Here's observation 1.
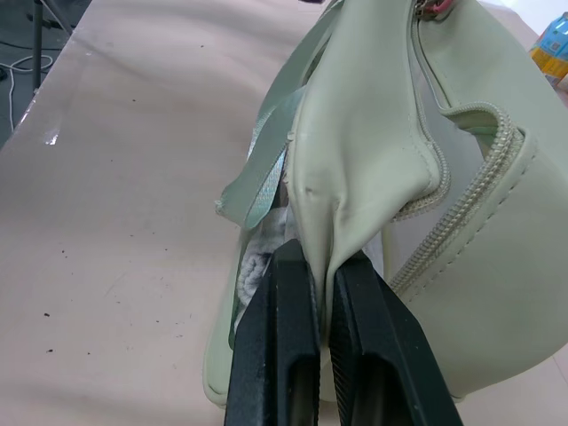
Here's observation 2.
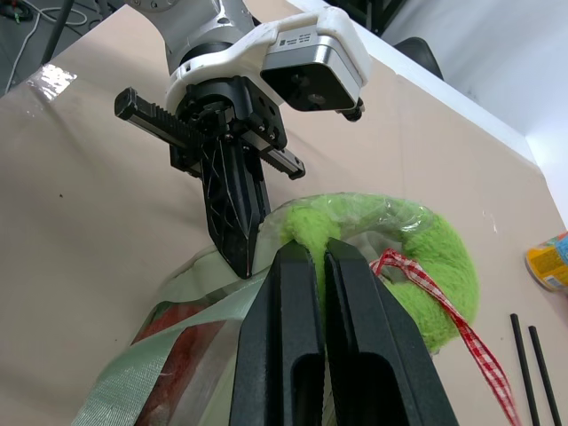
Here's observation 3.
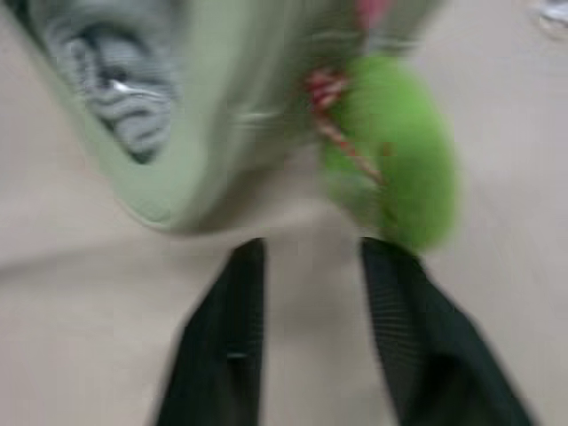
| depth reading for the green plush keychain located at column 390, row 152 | 79 millimetres |
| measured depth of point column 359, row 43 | 79 millimetres |
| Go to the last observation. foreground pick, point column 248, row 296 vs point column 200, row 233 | point column 248, row 296 |
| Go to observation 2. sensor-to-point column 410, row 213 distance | 115 millimetres |
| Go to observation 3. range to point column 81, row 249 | 135 millimetres |
